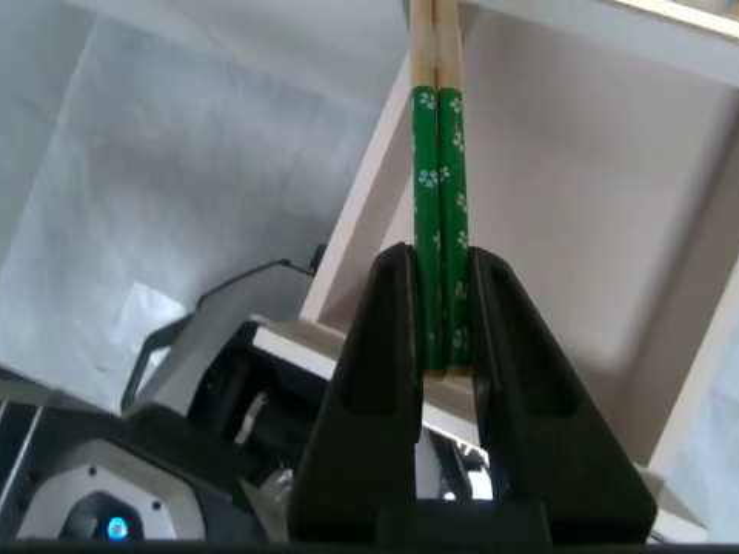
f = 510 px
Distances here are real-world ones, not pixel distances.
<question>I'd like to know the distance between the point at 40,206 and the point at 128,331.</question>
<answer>363 millimetres</answer>
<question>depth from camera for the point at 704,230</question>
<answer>509 millimetres</answer>
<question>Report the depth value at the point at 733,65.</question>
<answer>369 millimetres</answer>
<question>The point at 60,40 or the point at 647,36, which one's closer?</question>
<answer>the point at 647,36</answer>
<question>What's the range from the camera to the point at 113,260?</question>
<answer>1169 millimetres</answer>
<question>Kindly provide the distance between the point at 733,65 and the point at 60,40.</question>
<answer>1227 millimetres</answer>
